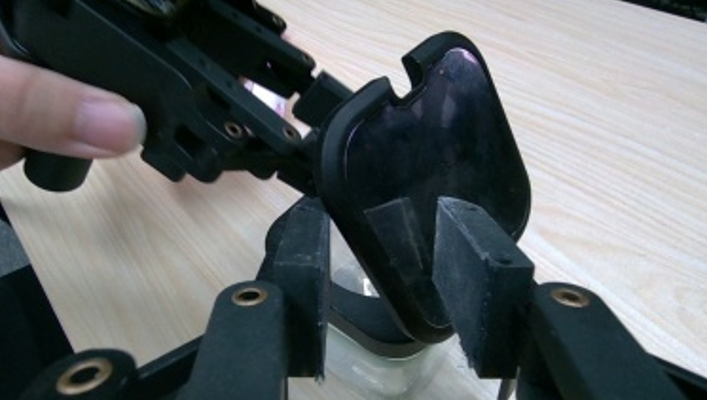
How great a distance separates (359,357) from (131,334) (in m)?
0.12

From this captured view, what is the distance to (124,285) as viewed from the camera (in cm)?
24.0

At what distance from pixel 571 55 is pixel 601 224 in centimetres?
20.9

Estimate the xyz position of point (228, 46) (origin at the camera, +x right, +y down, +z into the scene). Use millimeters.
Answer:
(-49, -60, 161)

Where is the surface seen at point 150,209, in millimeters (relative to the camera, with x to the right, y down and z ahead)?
(-139, 7, 279)

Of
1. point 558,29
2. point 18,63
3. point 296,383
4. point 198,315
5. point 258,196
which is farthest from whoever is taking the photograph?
point 558,29

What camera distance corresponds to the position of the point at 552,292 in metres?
0.07

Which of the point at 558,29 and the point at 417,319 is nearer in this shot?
the point at 417,319

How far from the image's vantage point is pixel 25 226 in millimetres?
273

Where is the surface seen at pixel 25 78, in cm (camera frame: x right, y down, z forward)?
(-9.1, -3.4, 11.2)

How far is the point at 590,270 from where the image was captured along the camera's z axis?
0.24 meters

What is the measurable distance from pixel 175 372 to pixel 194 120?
0.277 ft

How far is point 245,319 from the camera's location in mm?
63

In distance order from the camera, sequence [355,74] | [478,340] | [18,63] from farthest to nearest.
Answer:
[355,74]
[18,63]
[478,340]

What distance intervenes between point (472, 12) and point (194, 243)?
15.24 inches

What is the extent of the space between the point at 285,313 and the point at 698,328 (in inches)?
9.59

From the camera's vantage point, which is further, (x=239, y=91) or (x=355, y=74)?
(x=355, y=74)

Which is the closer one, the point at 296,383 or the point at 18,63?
the point at 18,63

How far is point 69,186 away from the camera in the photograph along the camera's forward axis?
0.18 meters

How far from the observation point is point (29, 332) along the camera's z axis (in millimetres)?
305

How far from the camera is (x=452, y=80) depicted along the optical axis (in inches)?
5.29

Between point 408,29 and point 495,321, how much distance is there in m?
0.42

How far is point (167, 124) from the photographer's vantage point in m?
0.13
